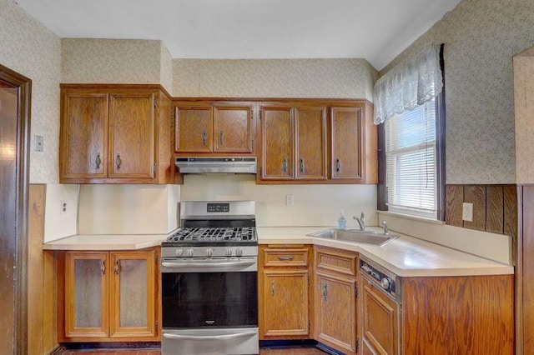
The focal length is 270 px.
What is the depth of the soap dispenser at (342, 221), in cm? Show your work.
Edges: (342, 211), (341, 229)
Actual span ~ 18.0 cm
Span in the image = sqrt((342 - 341)**2 + (229 - 211)**2) = 18 px
Depth = focal length * actual span / span in the image = 270 * 18.0 / 18 = 270.0 cm
